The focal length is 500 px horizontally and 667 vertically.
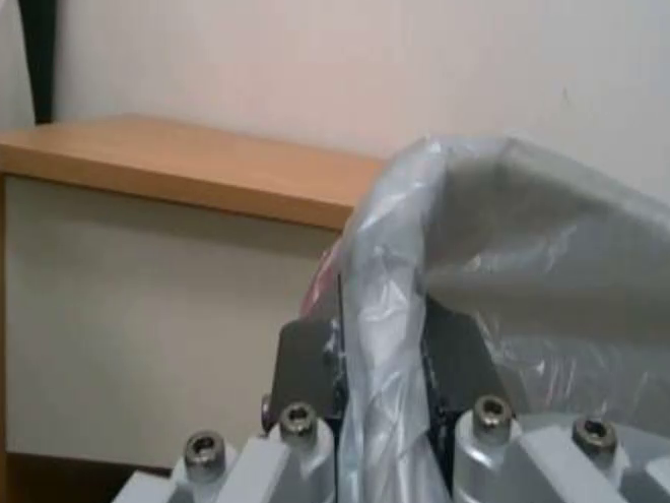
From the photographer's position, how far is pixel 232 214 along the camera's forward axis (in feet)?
1.08

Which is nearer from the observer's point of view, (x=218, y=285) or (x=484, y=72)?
(x=218, y=285)

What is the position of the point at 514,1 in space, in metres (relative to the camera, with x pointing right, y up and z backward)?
(0.213, 0.223, -0.595)

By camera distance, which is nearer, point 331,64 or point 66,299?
point 66,299

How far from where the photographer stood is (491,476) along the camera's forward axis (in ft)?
0.30

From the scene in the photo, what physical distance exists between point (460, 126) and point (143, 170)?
1.472ft

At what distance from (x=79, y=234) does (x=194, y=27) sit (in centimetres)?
33.2

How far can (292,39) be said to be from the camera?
60.1 cm

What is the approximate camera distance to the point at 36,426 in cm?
34.9

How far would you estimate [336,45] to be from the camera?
0.60m

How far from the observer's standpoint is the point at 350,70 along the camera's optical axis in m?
0.61

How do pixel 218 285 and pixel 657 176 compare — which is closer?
pixel 218 285

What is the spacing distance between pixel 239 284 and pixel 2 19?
0.950ft

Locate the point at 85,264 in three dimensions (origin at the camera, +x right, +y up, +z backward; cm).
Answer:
(-16.7, -0.7, -33.0)

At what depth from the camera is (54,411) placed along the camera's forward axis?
0.35m

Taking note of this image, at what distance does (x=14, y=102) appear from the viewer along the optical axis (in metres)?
0.47

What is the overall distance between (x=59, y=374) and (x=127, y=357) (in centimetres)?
4.9

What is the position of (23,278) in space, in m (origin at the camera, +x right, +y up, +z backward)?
(-0.209, -0.014, -0.328)

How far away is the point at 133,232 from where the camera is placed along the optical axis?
1.072ft

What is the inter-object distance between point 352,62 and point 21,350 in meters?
0.43

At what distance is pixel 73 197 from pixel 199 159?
0.314 feet
